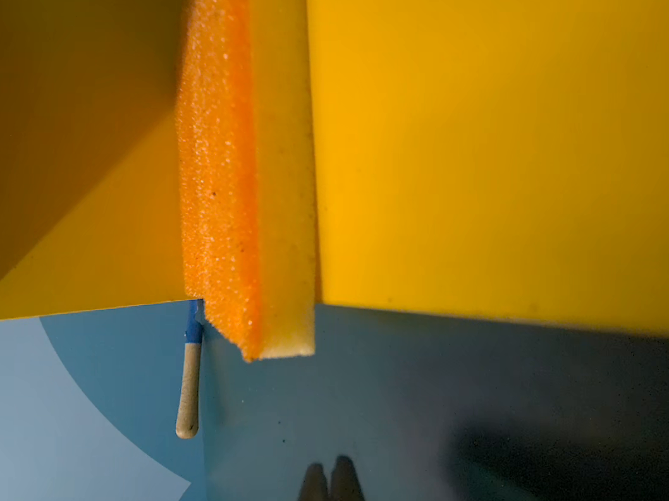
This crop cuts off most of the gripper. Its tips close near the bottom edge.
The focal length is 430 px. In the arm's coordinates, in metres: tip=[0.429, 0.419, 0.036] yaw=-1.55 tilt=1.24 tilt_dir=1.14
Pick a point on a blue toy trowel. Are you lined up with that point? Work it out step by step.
Blue toy trowel: at (188, 390)
Where the gripper would land, going straight down: (397, 461)
Gap right in the image ≈ -0.378 m
Gap up in the image ≈ -0.113 m, ignoring height (the point only appears above the landing spot because of the viewpoint)
Image right, in the arm's axes = (cos(yaw), sin(yaw)) = (cos(-1.55), sin(-1.55)) = (0.021, -1.000)
Image up, in the arm's axes = (-sin(yaw), cos(yaw)) = (1.000, 0.021)
Move = gap right × image right + gap up × image up = -0.378 × (0.021, -1.000) + (-0.113) × (1.000, 0.021) = (-0.121, 0.376) m
Goal = tip + move = (0.429, 0.419) + (-0.121, 0.376) = (0.308, 0.795) m
Distance to move = √((-0.121)² + 0.376²) = 0.395 m
Lined up (within 0.02 m)? 0.395 ≥ 0.02, so no
